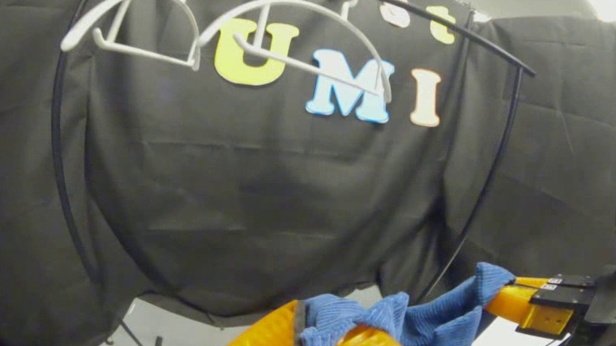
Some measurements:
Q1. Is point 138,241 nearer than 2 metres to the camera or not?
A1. Yes

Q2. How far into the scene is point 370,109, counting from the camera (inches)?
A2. Point 370,109 sits about 37.5 inches away.

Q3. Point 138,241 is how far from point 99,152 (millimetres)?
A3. About 456 millimetres, straight-line.

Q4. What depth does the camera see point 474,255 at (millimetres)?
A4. Roughly 988 millimetres.

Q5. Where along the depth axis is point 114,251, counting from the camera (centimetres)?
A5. The camera is 88.0 centimetres from point 114,251.

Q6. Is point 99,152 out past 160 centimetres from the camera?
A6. No

